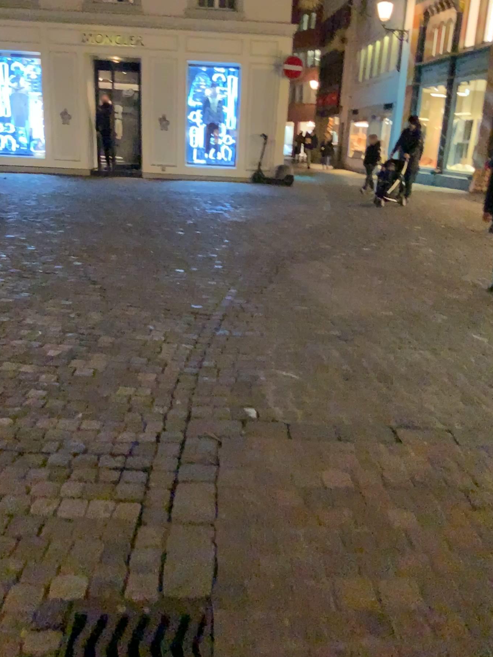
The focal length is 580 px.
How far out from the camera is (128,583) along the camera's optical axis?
171 cm

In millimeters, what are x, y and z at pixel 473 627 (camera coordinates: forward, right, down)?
(1586, 610, 805)

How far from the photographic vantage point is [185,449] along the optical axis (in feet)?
7.99

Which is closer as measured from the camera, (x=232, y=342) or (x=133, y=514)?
(x=133, y=514)

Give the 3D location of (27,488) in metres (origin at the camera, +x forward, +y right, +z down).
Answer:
(2.11, -0.80, 0.58)

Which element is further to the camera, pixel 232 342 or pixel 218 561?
pixel 232 342

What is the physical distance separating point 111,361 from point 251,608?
6.19 ft

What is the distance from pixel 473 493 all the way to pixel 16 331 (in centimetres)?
274

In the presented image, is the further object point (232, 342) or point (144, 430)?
point (232, 342)

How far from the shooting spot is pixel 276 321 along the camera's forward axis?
13.4 ft

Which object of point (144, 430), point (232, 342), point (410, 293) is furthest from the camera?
point (410, 293)

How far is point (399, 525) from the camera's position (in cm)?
199

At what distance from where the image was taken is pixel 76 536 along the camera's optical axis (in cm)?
188

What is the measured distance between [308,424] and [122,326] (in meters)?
1.65

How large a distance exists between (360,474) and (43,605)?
1225 mm

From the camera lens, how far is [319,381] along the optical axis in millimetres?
3127

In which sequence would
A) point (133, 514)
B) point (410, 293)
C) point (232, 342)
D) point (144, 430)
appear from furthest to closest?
point (410, 293) → point (232, 342) → point (144, 430) → point (133, 514)

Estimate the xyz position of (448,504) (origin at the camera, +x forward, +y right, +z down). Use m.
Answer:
(2.11, 0.73, 0.64)

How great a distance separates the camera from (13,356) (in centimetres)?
324

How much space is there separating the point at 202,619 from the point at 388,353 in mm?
2249

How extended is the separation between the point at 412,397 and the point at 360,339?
0.84 metres

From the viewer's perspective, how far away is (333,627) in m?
1.58

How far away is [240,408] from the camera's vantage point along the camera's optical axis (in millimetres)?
2804
